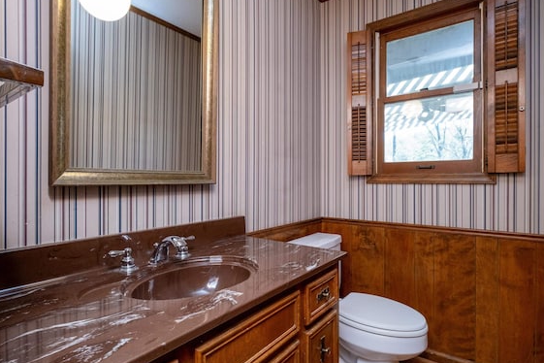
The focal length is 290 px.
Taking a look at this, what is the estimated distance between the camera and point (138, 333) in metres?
0.60

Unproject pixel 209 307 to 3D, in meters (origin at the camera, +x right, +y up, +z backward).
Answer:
(-0.15, -0.31, -0.72)

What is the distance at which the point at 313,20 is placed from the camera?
217 cm

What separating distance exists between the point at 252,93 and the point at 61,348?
1.37m

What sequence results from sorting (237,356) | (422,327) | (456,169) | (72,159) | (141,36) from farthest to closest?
1. (456,169)
2. (422,327)
3. (141,36)
4. (72,159)
5. (237,356)

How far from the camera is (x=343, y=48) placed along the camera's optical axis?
84.5 inches

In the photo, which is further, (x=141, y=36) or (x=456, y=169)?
(x=456, y=169)

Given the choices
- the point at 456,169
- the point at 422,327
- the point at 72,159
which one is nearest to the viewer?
the point at 72,159

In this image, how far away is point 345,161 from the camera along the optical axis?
215cm

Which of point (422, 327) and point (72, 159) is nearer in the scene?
point (72, 159)

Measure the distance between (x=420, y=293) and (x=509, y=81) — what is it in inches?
52.3

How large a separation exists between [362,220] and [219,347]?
1569mm

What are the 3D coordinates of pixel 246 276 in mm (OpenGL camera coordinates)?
(-89, -334, -1044)

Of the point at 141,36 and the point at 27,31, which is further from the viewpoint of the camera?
the point at 141,36

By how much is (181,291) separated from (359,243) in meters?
1.38

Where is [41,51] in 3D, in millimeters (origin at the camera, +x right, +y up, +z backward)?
(-688, 386, -876)

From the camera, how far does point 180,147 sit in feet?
4.13

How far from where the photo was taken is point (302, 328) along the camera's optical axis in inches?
39.9

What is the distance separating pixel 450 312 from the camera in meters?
1.77

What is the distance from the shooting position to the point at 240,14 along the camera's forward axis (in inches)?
60.6

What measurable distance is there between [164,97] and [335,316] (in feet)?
3.75

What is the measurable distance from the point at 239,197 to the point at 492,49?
5.31ft

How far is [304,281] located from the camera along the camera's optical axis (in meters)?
1.02
